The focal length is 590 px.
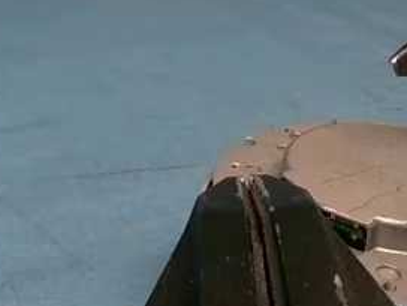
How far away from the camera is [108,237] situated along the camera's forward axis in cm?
19.3

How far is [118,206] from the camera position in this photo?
0.680 ft

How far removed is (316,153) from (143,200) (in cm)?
8.8

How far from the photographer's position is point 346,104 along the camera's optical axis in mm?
305

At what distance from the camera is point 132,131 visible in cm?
25.3

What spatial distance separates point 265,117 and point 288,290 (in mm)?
214

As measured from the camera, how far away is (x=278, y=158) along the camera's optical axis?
0.142m

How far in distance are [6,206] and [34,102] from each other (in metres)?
0.079

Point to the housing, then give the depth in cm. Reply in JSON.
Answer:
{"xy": [394, 219], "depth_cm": 12.0}

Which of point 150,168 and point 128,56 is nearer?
point 150,168

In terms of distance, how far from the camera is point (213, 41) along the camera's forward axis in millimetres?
359

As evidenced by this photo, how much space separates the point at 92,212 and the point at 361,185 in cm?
10.3

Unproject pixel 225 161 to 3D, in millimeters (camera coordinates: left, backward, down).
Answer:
(-5, -142, 2)

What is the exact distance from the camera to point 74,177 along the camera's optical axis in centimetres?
21.8

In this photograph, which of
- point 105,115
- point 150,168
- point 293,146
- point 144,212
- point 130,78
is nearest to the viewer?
point 293,146

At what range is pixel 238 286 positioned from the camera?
0.231 feet

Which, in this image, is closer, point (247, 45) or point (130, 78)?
point (130, 78)

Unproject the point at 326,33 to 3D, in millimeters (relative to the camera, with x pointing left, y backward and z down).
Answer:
(-85, -402, -82)
